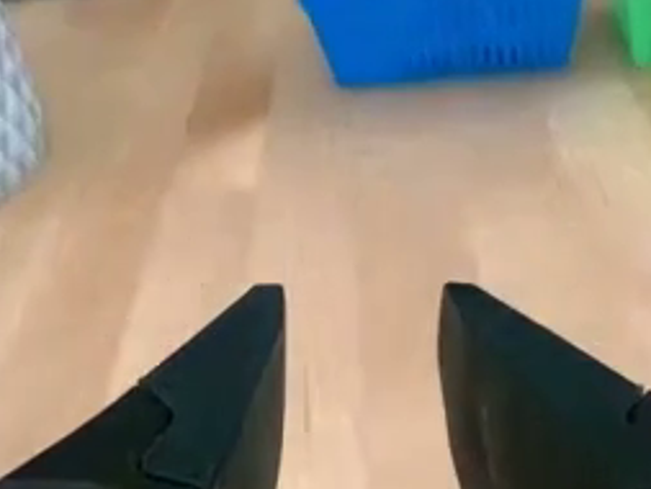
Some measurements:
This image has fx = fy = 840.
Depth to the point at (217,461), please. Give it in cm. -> 6
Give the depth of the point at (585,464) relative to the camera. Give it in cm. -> 7
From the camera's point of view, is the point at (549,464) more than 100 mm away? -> No
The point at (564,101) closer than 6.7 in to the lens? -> No
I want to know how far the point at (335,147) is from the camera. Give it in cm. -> 42
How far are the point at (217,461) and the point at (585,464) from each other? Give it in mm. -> 30
